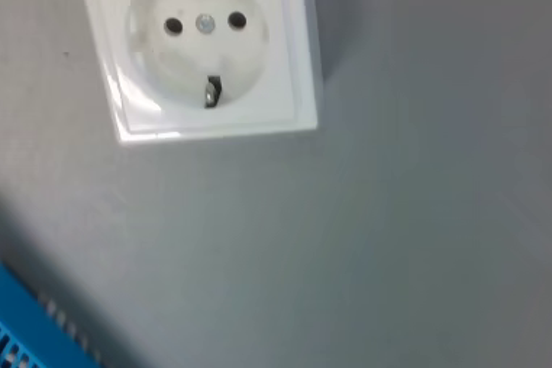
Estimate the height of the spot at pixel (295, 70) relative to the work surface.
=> 4.9 cm.
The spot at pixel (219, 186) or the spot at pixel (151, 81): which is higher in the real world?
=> The spot at pixel (151, 81).
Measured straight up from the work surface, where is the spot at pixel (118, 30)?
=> 5.0 cm.
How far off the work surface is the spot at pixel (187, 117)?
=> 5.0 cm.
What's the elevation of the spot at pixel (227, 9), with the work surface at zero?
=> 3.5 cm.
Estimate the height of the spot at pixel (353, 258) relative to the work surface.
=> 0.0 cm.
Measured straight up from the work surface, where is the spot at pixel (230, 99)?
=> 4.8 cm.
